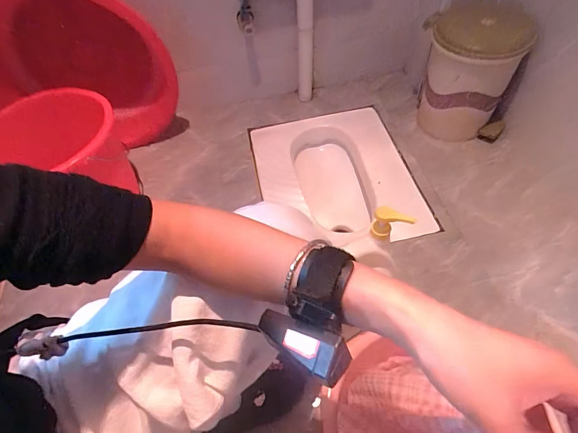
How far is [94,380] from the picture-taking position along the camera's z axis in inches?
14.70

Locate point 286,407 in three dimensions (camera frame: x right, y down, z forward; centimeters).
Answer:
(-0.5, 37.1, 66.8)

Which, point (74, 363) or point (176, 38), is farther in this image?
point (176, 38)

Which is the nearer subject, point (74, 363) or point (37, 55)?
point (74, 363)

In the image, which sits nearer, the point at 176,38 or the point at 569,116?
the point at 569,116

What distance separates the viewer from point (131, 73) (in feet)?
3.471

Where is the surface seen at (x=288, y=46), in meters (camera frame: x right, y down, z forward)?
(-0.001, -0.538, 1.094)

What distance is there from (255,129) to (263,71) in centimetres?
20.7

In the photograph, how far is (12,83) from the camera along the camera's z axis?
3.390ft

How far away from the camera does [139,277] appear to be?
38.5 cm

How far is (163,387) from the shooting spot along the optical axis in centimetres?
36.5

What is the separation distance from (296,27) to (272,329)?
1.022 metres

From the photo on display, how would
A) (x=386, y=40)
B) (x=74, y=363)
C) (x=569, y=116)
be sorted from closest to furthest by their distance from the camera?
1. (x=74, y=363)
2. (x=569, y=116)
3. (x=386, y=40)

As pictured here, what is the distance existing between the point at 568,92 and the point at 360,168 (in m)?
0.560

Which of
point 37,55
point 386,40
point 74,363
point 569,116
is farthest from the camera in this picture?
point 386,40

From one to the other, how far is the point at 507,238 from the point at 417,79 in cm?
64.5

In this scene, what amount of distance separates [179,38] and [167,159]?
387mm

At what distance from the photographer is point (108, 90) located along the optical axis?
110.0 cm

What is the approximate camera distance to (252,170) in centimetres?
109.2

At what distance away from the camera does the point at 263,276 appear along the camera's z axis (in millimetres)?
277

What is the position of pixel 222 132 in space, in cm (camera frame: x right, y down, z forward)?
(-22.5, -28.4, 116.2)

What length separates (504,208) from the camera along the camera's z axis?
924 mm

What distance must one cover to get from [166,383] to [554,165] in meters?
1.043
